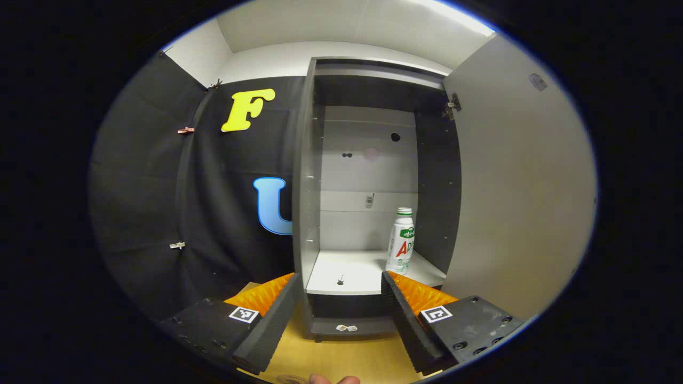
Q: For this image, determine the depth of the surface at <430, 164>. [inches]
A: 19.5 inches.
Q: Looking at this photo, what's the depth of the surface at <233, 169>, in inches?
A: 28.5 inches.
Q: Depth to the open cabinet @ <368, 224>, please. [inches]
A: 23.8 inches.
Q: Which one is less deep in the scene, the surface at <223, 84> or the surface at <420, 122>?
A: The surface at <420, 122>.
